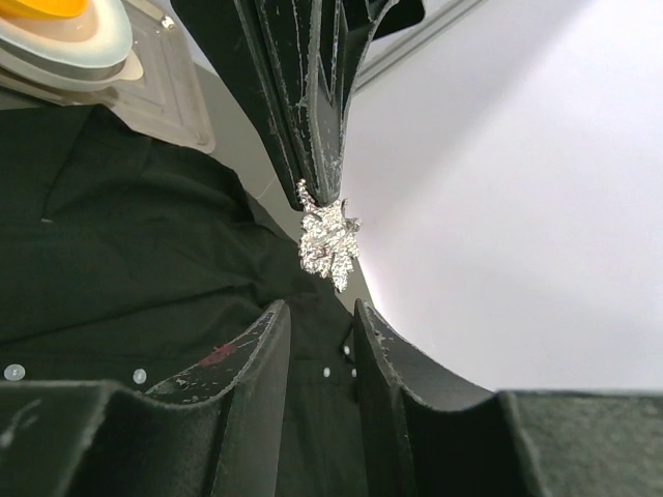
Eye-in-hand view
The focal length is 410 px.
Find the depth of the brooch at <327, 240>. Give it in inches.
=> 5.4in
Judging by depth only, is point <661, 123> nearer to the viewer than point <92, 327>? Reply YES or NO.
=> NO
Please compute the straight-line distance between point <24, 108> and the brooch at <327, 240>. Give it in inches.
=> 14.4in
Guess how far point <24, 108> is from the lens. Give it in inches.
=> 13.8in
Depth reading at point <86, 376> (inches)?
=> 11.9in
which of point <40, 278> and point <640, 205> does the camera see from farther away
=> point <640, 205>
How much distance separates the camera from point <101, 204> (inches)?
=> 14.7in
